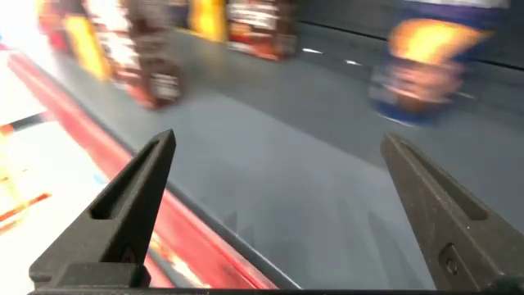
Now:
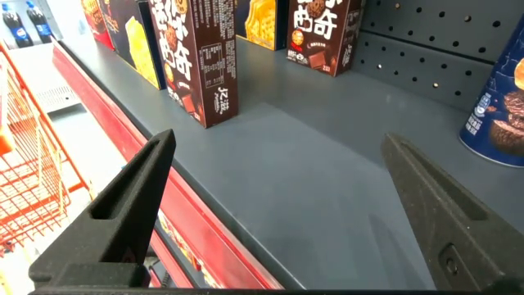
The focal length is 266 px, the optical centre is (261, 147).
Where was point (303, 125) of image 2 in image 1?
[245, 107]
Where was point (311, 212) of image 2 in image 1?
[246, 177]
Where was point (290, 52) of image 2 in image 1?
[235, 44]
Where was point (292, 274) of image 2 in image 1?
[225, 225]
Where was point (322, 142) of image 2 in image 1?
[261, 119]
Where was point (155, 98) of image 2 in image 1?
[106, 91]
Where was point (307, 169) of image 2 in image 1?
[246, 142]
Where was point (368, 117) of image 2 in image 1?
[305, 97]
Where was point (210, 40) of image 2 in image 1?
[149, 30]
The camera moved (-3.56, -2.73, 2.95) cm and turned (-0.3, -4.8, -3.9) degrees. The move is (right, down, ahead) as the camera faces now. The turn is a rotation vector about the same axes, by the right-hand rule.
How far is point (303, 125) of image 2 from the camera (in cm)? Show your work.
Match in image 1: (245, 107)
Lens distortion: small
With the camera's turn undone = (245, 107) rotated by (0.3, 4.8, 3.9) degrees = (270, 105)
Shift in x = 270 − 303 = -33 px
Pixels from centre = 270 − 261 = 9 px
Depth = (focal length × move right − pixels from centre × move ahead) ÷ shift = (266 × (-3.56) − 9 × 2.95) ÷ (-33) = (-946.96 − 26.55) ÷ (-33) = -973.51 ÷ (-33) = 29.5 cm
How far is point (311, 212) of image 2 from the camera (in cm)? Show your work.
Match in image 1: (246, 177)
Lens distortion: small
With the camera's turn undone = (246, 177) rotated by (0.3, 4.8, 3.9) degrees = (266, 175)
Shift in x = 266 − 311 = -45 px
Pixels from centre = 266 − 261 = 5 px
Depth = (focal length × move right − pixels from centre × move ahead) ÷ shift = (266 × (-3.56) − 5 × 2.95) ÷ (-45) = (-946.96 − 14.75) ÷ (-45) = -961.71 ÷ (-45) = 21.4 cm
